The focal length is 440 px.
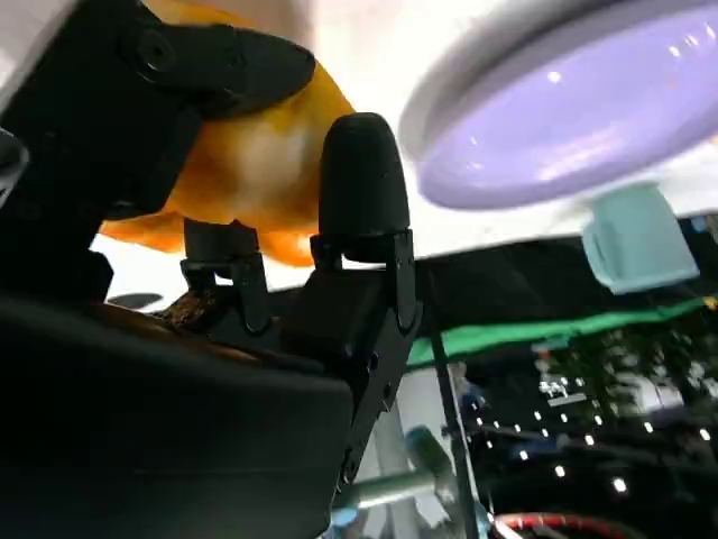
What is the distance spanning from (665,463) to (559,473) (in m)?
0.979

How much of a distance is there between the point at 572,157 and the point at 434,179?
0.399 ft

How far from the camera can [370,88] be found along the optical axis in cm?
21.0

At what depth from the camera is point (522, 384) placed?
12.349 feet

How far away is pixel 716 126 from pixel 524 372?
381.4 centimetres

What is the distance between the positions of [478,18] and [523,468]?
5395 mm

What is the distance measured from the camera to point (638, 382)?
3964mm

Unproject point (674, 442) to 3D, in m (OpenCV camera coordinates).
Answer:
(3.039, 1.633, 4.188)

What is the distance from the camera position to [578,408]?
4458 mm

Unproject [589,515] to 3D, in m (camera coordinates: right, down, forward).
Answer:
(2.240, 2.360, 4.230)

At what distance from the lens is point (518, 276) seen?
3.059ft

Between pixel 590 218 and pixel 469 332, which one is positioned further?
pixel 469 332

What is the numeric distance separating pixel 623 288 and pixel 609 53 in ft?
0.948

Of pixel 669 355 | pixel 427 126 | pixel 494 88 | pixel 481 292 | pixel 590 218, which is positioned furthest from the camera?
pixel 669 355

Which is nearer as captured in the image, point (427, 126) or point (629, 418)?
point (427, 126)

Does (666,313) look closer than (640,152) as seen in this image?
No

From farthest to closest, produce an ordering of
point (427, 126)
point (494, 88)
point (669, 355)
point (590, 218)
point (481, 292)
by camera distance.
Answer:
point (669, 355), point (481, 292), point (590, 218), point (427, 126), point (494, 88)

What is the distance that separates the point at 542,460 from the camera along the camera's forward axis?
184.30 inches

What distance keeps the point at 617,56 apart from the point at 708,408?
477.8 centimetres

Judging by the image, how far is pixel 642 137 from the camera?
0.991 ft

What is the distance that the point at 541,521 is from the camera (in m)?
4.395

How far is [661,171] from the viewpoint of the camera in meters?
0.401

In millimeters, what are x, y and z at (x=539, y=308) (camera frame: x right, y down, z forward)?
(379, 73, 925)
